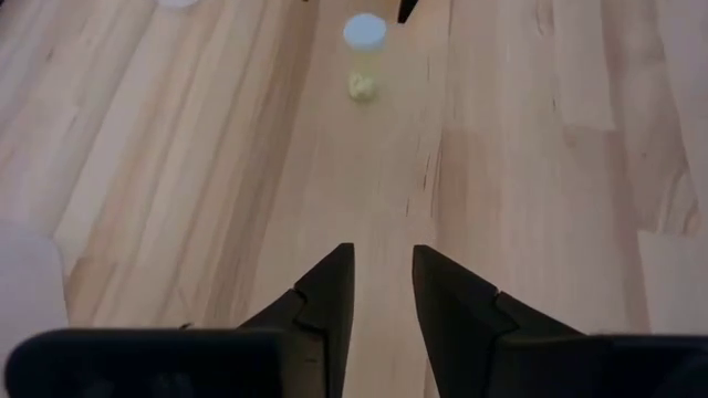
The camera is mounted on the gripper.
Query: Please report the distance between the lens and the pale yellow bottle located at x=365, y=40. Roughly is fine. Answer in a sentence.
Result: Its depth is about 22cm.
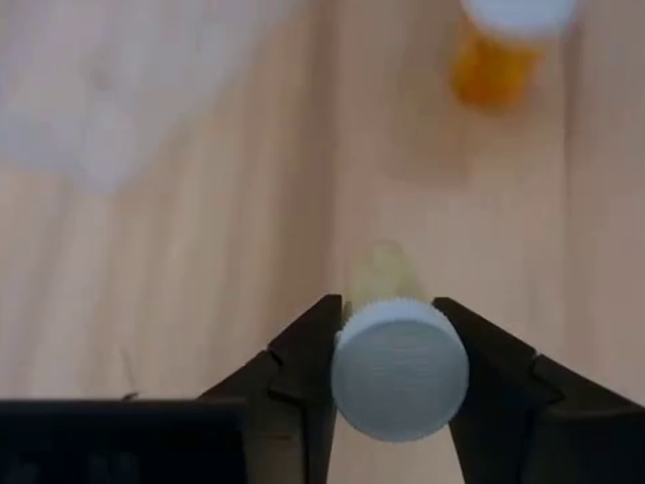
Query: Please report the distance between the lens and the pale yellow medicine bottle located at x=379, y=274. Roughly is fine. Answer in a sentence.
Result: Its depth is about 20cm.
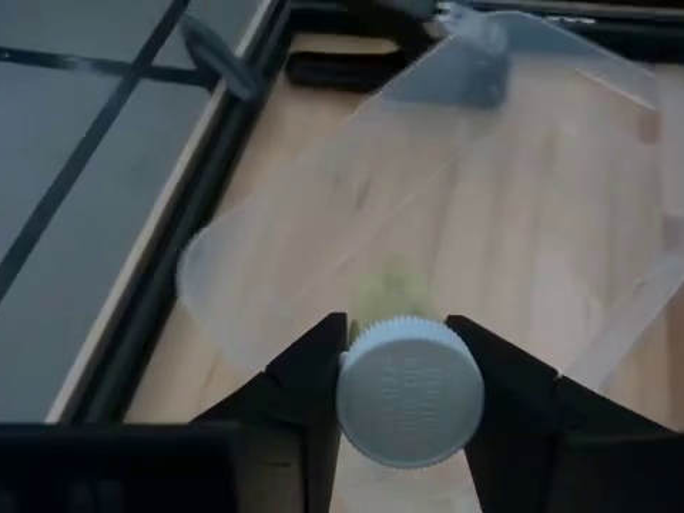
Query: Please report the distance between the lens and the white cap located at x=411, y=388. Roughly is fine. Answer in a sentence.
Result: Its depth is about 7cm.
